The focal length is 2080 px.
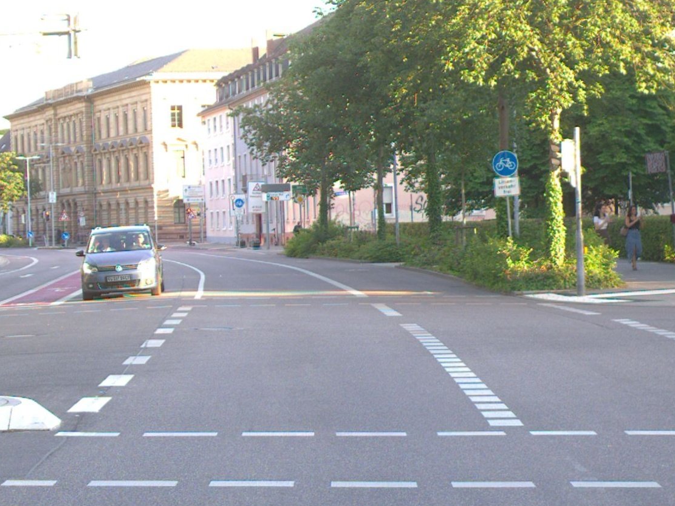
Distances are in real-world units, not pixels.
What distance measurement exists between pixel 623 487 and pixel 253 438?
3.62 m

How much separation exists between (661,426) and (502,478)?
11.3 ft

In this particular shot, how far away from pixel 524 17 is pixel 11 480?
30.1 m

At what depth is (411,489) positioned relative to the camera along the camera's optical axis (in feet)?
39.4

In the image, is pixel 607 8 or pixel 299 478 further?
pixel 607 8

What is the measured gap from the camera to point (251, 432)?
50.7ft

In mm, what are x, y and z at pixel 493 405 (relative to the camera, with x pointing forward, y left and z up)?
(17426, -1305, -1268)

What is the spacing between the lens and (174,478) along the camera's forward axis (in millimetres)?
12517

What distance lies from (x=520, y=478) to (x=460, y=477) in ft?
1.32

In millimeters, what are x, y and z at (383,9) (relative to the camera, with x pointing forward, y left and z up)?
(43091, -961, 5017)

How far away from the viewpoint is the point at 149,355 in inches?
951

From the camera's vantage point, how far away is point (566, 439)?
15.0 metres

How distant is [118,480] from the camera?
40.9 feet

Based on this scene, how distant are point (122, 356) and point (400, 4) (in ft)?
91.5

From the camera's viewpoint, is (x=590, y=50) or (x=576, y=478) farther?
(x=590, y=50)

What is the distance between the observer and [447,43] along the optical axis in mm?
45451

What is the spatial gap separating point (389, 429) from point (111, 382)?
5.44 metres

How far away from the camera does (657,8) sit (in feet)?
135

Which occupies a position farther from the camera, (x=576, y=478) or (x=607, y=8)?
(x=607, y=8)

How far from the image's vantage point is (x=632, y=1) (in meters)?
41.1

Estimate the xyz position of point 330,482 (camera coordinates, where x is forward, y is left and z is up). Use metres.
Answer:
(12.40, 0.04, -1.35)
